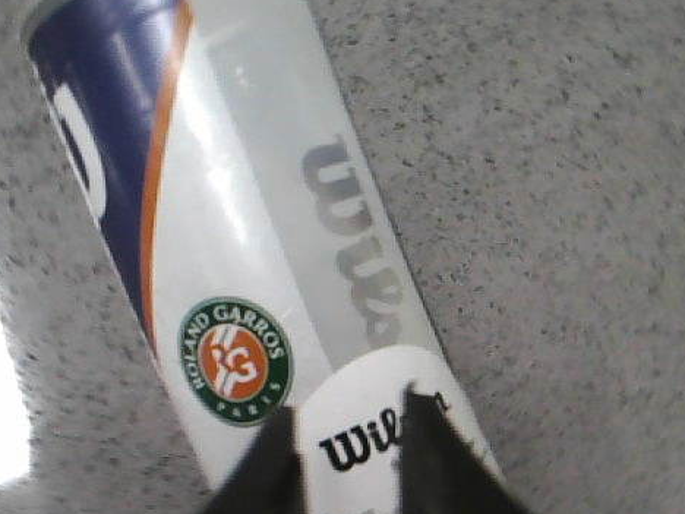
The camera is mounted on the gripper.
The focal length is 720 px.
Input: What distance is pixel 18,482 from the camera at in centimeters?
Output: 20.3 centimetres.
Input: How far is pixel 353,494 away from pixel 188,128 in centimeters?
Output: 7.2 centimetres.
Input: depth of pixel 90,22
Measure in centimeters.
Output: 12.7 centimetres.
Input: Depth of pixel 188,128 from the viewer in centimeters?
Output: 12.7 centimetres.
